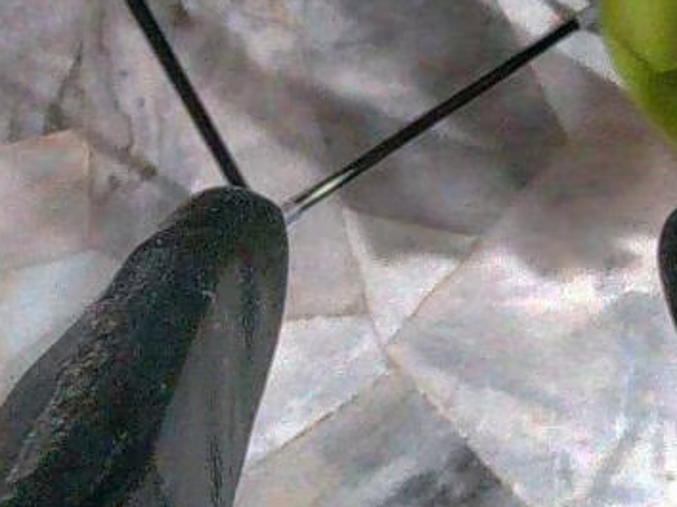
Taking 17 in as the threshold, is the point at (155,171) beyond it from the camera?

Yes.

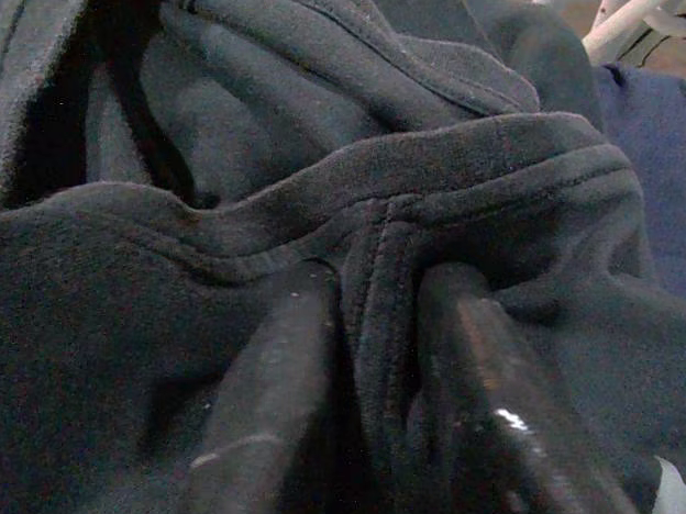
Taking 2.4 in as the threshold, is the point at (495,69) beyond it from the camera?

Yes.

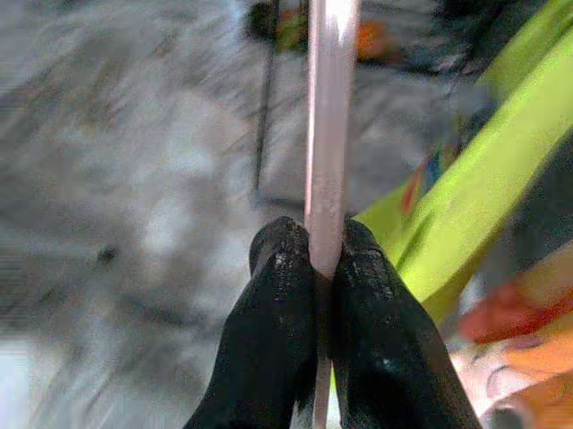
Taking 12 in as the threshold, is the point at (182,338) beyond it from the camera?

Yes.

